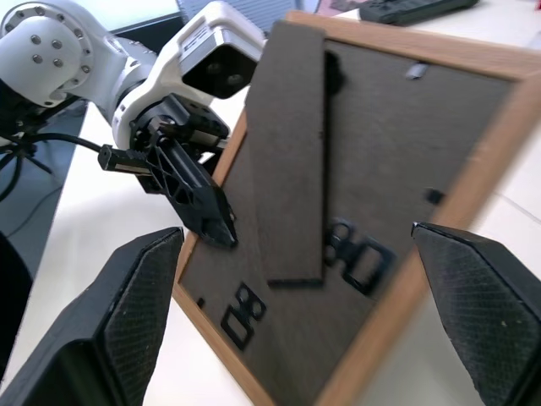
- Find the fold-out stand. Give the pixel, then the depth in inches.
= (292,170), 5.4 inches
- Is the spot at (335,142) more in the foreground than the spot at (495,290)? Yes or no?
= no
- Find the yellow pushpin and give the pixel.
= yellow pushpin not found
